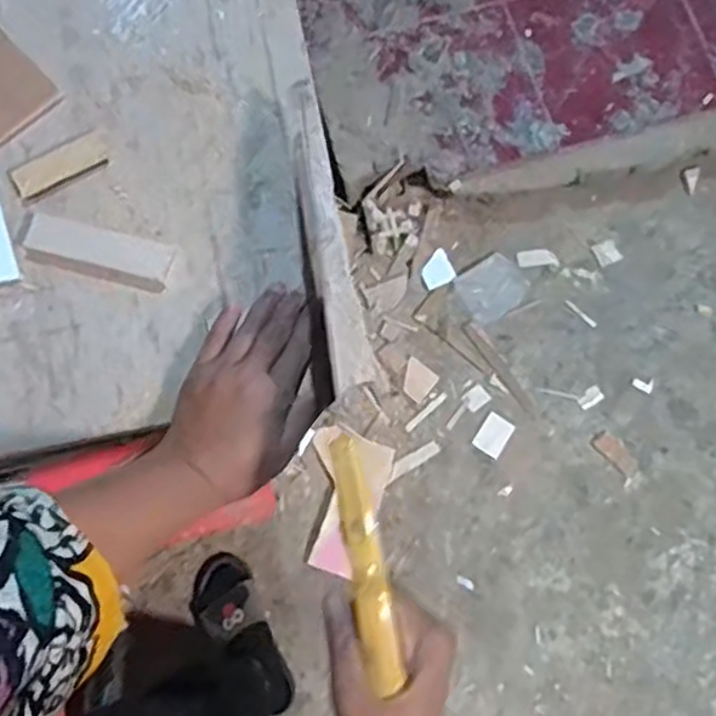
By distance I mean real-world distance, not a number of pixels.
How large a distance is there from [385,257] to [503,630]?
62.2cm

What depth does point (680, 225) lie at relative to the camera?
1.280 meters

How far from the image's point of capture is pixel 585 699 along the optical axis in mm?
1119

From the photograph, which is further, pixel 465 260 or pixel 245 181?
pixel 465 260

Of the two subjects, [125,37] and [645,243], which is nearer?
[125,37]

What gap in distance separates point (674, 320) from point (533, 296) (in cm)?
23.5

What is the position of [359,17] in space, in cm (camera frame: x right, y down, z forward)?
(0.3, -58.0, 127.6)

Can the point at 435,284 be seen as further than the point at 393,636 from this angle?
Yes

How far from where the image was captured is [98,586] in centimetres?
37.2

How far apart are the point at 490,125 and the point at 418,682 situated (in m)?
1.002

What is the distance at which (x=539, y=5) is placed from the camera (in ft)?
4.131

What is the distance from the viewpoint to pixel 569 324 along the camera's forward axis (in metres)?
1.259

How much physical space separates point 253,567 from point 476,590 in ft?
1.169

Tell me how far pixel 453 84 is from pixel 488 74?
0.203 ft

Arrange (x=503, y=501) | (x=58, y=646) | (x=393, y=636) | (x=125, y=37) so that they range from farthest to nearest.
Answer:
(x=503, y=501) → (x=125, y=37) → (x=393, y=636) → (x=58, y=646)

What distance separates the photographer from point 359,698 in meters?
0.395

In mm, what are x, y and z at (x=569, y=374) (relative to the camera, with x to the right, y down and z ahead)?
(351, 27, 1239)

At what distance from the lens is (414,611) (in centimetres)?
42.1

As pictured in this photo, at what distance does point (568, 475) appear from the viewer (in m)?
1.203

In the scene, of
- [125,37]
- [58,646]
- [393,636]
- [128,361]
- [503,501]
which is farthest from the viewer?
[503,501]

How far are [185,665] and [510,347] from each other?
0.707 m

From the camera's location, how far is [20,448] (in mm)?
530

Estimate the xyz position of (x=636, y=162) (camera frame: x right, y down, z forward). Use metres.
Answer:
(0.450, -0.317, 1.203)
